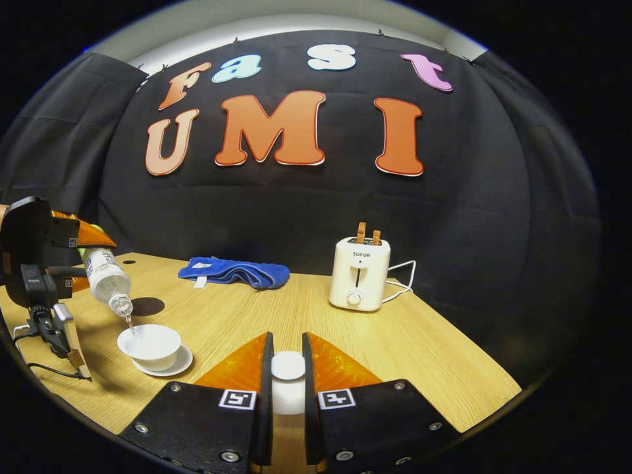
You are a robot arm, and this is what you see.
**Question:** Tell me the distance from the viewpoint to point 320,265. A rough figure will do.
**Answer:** 0.68 metres

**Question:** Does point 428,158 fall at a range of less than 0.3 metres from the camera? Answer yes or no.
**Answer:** no

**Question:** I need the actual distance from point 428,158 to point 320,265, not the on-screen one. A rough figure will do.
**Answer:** 0.51 metres

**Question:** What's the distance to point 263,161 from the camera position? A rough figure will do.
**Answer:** 0.61 metres

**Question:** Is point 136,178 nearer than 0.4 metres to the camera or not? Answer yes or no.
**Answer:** no

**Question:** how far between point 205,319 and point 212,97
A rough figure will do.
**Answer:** 0.86 metres

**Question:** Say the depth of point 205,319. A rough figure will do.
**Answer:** 0.34 metres

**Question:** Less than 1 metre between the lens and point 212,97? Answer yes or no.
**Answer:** yes

